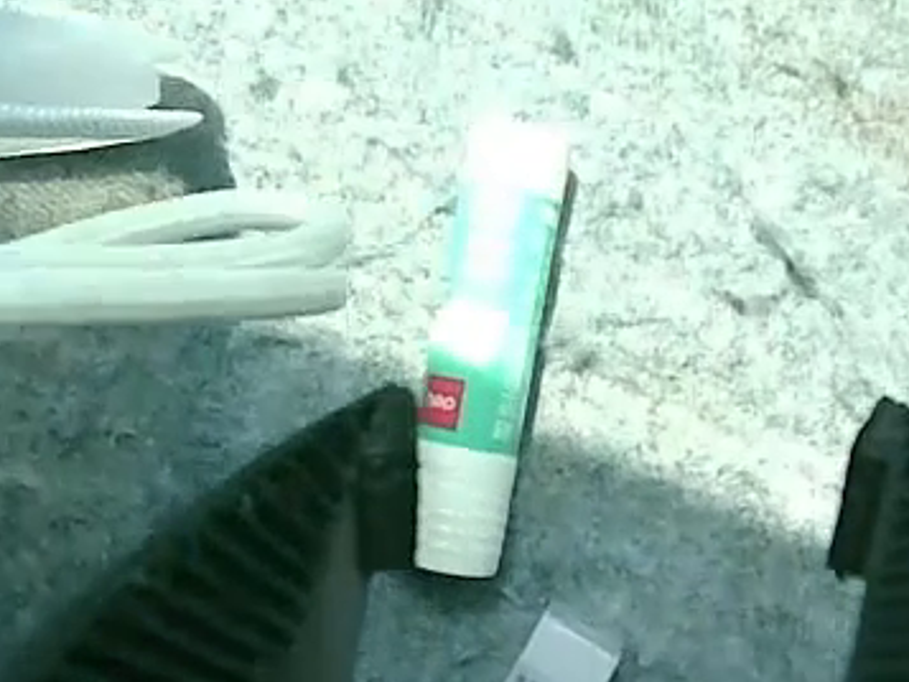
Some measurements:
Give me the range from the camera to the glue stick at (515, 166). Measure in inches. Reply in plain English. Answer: The glue stick at (515, 166) sits 8.7 inches from the camera.
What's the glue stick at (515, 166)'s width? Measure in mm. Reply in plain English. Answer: The glue stick at (515, 166) measures 19 millimetres across.
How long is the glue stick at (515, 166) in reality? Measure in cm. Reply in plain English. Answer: A ruler laid along the glue stick at (515, 166) would read about 8.7 centimetres.
